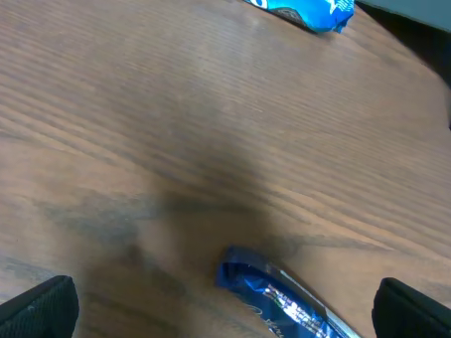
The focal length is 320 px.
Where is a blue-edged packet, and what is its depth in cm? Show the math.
Position in the image: (301, 321)
Edges: (276, 335), (311, 294)
Size in the image = √((311 − 276)² + (335 − 294)²) = 54 px
Actual size ≈ 3.2 cm
Depth = focal length × actual size / size in the image = 320 × 3.2 / 54 = 19.0 cm
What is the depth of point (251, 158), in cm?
23.0
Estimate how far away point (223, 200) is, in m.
0.213
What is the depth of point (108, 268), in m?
0.182
